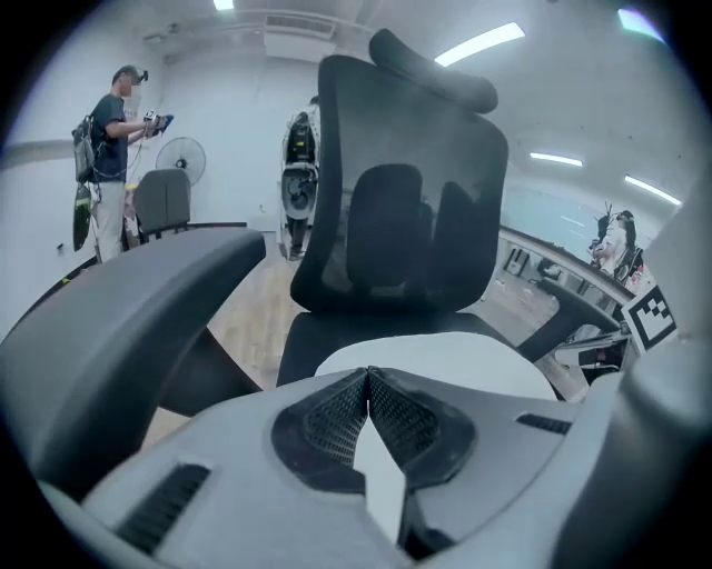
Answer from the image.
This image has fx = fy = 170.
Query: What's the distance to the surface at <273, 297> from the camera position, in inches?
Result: 40.1 in
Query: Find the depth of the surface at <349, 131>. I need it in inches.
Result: 8.9 in
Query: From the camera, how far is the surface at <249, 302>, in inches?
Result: 36.5 in
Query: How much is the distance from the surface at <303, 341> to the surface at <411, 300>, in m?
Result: 0.231 m
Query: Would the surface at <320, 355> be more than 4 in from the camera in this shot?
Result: yes
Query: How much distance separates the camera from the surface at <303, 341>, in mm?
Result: 266 mm
